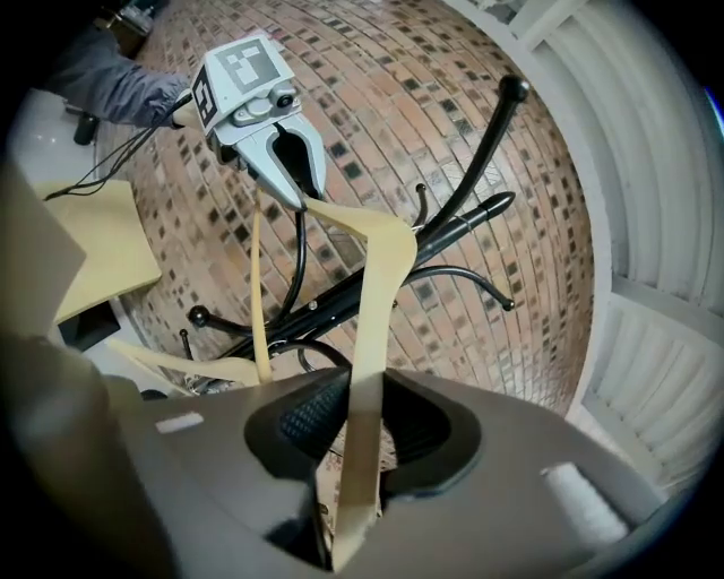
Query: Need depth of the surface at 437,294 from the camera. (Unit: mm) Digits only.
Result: 471
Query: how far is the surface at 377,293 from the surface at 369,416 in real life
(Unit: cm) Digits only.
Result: 8.2
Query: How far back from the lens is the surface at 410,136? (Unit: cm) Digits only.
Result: 35.0
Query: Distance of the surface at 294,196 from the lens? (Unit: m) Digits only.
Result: 0.163
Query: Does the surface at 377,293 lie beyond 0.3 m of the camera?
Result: no
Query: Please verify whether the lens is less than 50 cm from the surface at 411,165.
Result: yes
